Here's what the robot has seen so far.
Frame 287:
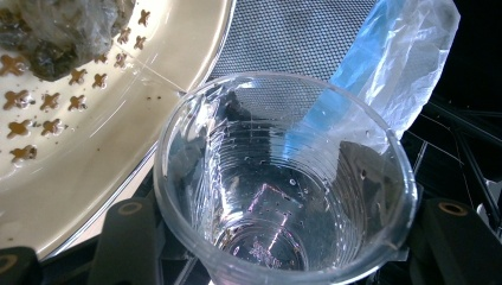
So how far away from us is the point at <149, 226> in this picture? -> 6.0 centimeters.
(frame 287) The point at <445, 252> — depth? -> 5.4 centimeters.
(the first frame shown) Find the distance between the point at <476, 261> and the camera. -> 5.0 centimeters.
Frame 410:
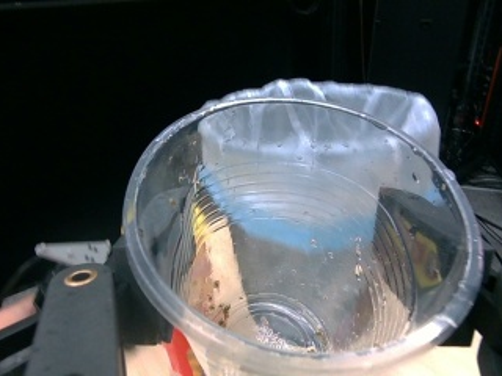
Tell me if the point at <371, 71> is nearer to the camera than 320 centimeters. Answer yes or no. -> Yes.
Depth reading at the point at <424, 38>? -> 146.9 centimeters.
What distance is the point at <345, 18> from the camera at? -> 146.5 centimeters.
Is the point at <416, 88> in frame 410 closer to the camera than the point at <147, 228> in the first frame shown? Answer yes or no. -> No.
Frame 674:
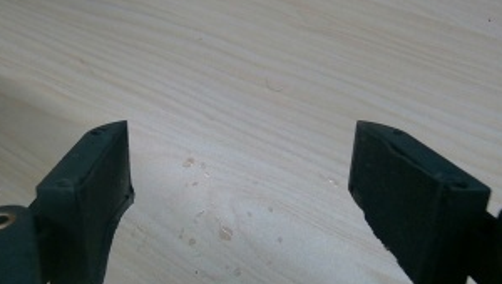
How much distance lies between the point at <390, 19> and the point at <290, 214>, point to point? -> 19.6 centimeters.
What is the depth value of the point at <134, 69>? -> 23.0 centimeters.
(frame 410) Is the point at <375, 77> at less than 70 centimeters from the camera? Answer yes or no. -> No.
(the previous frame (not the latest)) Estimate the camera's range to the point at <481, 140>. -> 194.7 centimeters.
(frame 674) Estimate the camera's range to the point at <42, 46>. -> 23.3 centimeters.
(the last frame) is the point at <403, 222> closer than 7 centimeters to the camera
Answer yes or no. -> No.
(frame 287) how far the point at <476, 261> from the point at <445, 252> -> 0.5 centimeters.
